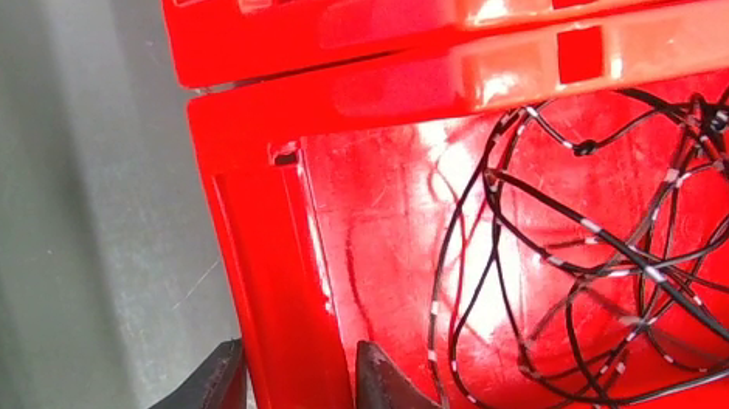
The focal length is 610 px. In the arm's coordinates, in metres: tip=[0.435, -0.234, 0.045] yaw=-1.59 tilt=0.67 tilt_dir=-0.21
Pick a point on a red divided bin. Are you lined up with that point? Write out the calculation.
Red divided bin: at (255, 8)
Where the gripper would land if lowered vertically: (300, 357)
Gap right in the picture ≈ -0.012 m
Gap up in the picture ≈ 0.074 m
Picture right, in the arm's axes = (cos(yaw), sin(yaw)) = (cos(-1.59), sin(-1.59)) = (-0.019, -1.000)
Picture up, in the arm's axes = (-sin(yaw), cos(yaw)) = (1.000, -0.019)
Move = gap right × picture right + gap up × picture up = -0.012 × (-0.019, -1.000) + 0.074 × (1.000, -0.019) = (0.074, 0.011) m
Target = tip + move = (0.435, -0.234) + (0.074, 0.011) = (0.509, -0.223) m
Distance to move = √(0.074² + 0.011²) = 0.075 m
Lined up (within 0.02 m)? 0.075 ≥ 0.02, so no
